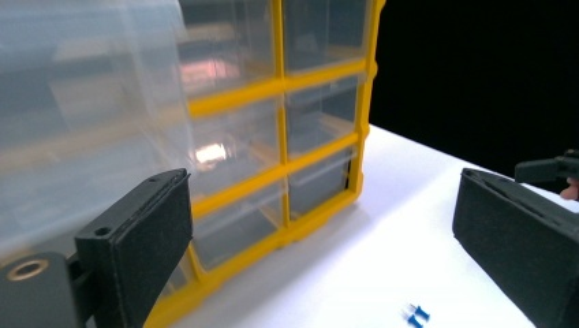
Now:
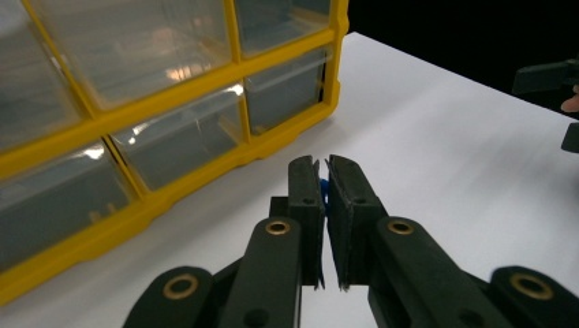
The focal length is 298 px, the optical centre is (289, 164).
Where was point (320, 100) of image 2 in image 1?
[346, 188]
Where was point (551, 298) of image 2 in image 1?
on the gripper
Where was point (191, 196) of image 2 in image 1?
[236, 276]
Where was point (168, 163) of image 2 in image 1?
[222, 246]
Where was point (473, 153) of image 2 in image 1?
hidden
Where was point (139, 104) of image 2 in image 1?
[210, 199]
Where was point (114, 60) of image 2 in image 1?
[197, 168]
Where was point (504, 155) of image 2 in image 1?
hidden
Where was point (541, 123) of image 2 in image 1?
hidden
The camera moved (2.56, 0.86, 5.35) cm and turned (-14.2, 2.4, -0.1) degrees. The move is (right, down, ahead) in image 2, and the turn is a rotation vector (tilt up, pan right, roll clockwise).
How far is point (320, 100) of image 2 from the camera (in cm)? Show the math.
Same point in image 1: (346, 188)
Lens distortion: small
With the camera's turn undone = (346, 188) rotated by (14.2, -2.4, 0.1) degrees = (334, 114)
Shift in x = 334 - 320 = 14 px
Pixels from centre = 334 - 289 = 45 px
Depth = (focal length * move right - pixels from centre * move ahead) / shift = (298 * 2.56 - 45 * 5.35) / 14 = (762.88 - 240.75) / 14 = 522.13 / 14 = 37.3 cm
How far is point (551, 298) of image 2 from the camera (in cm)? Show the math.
Same point in image 1: it moves with the camera, so can't triangulate
Depth by eye ~ 5.4 cm
